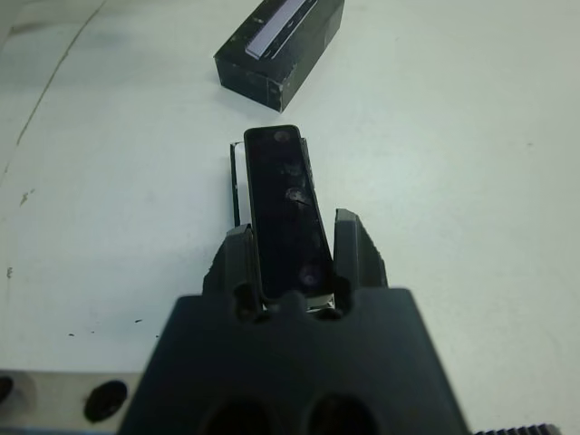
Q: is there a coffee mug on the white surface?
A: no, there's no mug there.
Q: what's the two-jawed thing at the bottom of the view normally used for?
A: gripping and picking things up
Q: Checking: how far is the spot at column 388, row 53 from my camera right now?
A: 0.237 m
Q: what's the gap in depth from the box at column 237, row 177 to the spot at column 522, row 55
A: 0.090 m
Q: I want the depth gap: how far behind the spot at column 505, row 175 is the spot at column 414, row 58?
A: 0.034 m
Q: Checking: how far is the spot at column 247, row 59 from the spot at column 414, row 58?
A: 0.150 m
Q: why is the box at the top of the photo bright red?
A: it isn't red, it's mostly black
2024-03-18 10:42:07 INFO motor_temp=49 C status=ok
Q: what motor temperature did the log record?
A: 49 C
